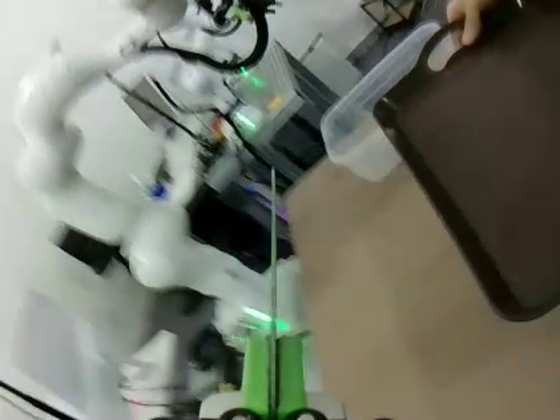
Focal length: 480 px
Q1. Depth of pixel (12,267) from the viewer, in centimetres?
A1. 244.4 cm or so.

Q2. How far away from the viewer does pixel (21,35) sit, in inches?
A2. 94.6 in from the camera.

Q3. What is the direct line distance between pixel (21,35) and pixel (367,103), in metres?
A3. It's about 2.353 m.

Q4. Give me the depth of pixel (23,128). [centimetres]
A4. Close to 80.0 cm.

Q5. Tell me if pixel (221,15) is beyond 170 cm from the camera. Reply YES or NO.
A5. NO

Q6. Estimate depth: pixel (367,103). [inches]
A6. 39.1 in from the camera.

